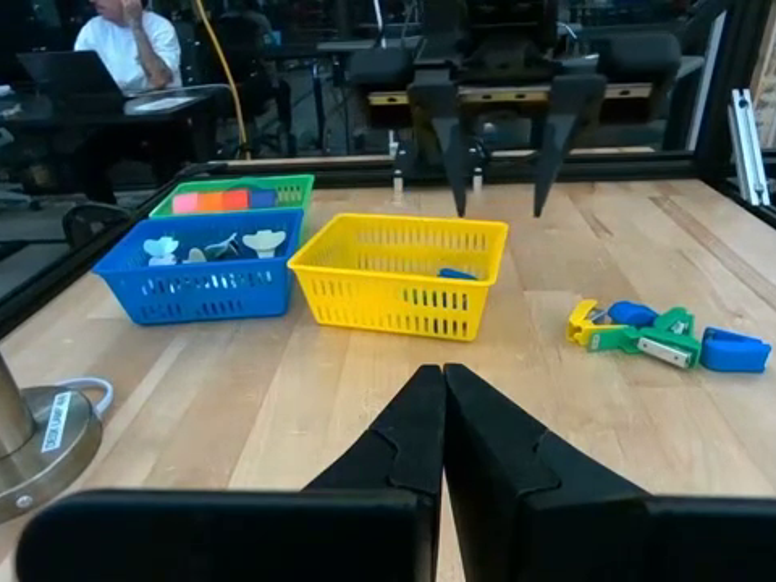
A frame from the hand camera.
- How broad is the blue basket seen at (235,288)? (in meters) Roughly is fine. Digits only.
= 0.14
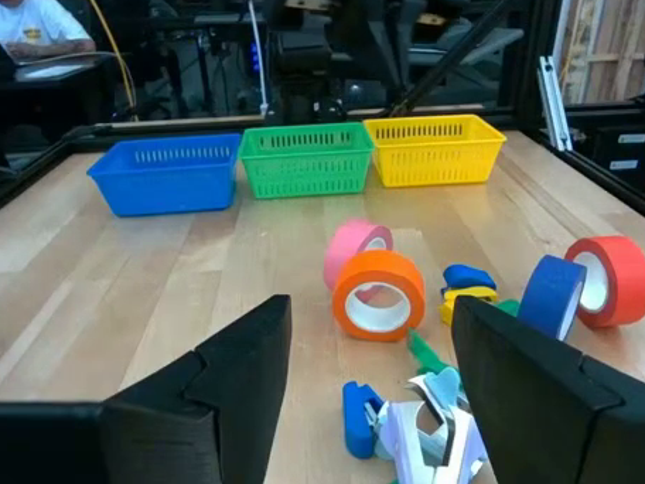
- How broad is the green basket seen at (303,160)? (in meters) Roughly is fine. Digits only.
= 0.14
